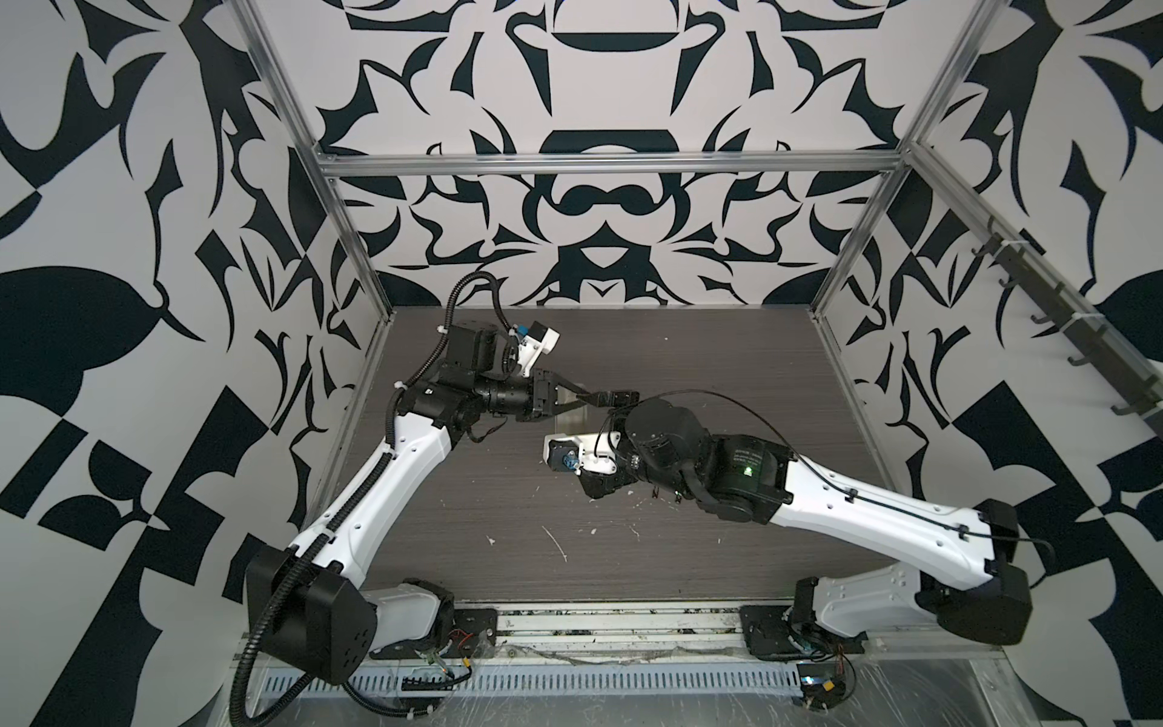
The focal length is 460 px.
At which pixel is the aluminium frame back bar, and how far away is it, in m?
(600, 165), 0.957 m
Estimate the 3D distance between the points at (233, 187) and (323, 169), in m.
0.234
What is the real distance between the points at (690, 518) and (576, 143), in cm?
78.1
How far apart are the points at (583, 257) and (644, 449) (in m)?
0.772
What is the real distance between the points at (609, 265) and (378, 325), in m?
0.656
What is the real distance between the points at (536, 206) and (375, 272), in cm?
46.3
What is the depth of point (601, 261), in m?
1.167
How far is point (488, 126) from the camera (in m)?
0.905
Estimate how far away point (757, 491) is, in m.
0.445
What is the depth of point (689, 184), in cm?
101.2
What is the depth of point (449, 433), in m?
0.539
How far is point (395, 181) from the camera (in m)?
0.997
